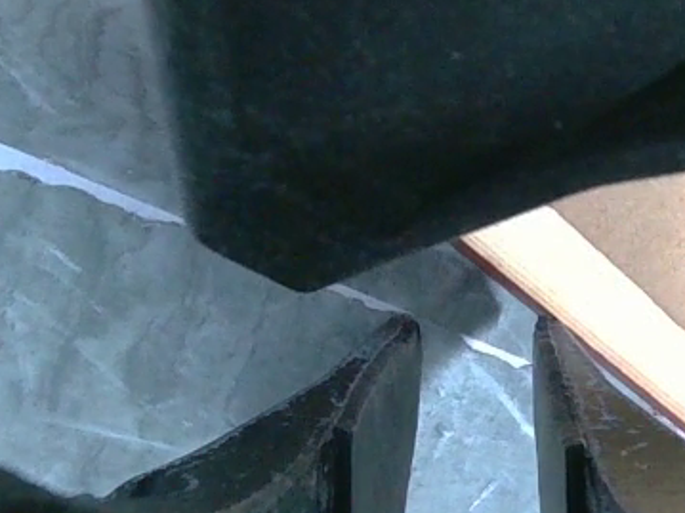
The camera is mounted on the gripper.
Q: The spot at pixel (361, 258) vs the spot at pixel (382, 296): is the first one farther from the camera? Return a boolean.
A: False
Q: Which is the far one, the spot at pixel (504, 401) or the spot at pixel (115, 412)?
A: The spot at pixel (504, 401)
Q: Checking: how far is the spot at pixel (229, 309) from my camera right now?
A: Approximately 14.3 centimeters
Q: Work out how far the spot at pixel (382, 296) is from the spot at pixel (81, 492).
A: Approximately 5.8 centimeters
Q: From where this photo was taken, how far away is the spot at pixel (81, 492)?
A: Approximately 14.3 centimeters
